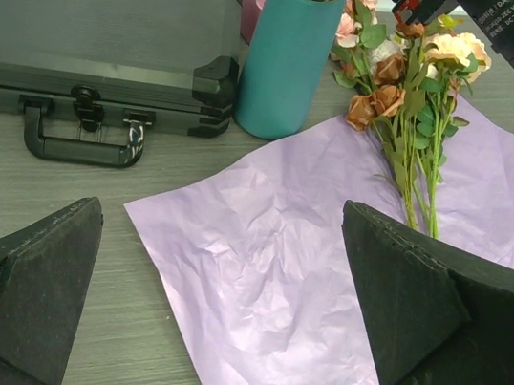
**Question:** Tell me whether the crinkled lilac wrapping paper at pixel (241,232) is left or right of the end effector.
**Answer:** I'd say right.

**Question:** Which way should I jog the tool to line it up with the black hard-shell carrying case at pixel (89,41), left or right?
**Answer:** From what I can see, left.

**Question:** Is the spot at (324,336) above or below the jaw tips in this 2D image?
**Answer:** The spot at (324,336) appears below the jaw tips in the 2D image.

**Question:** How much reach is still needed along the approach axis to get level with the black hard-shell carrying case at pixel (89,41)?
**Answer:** 31.4 cm more.

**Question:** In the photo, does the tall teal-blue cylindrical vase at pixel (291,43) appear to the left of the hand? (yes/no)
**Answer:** no

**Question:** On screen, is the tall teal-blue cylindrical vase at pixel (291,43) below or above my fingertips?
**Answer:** The tall teal-blue cylindrical vase at pixel (291,43) appears above the fingertips in the picture.

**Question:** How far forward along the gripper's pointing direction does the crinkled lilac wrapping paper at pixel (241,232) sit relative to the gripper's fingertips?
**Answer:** Roughly 15.3 cm.

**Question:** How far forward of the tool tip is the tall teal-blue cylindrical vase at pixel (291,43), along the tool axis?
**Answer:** 27.5 cm from the fingertips.

